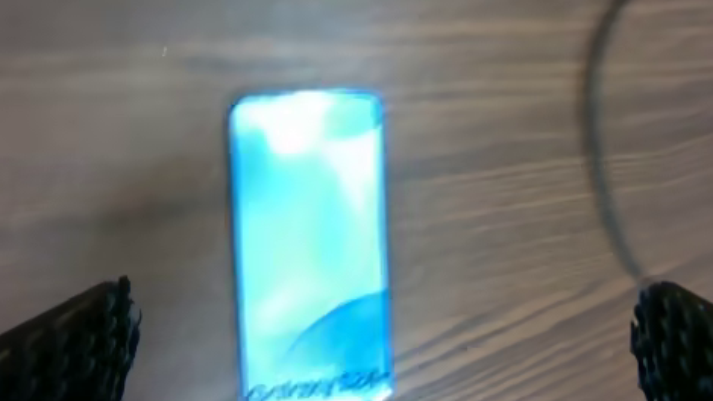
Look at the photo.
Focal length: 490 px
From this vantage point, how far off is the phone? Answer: About 24.3 cm.
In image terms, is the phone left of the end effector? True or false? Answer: True.
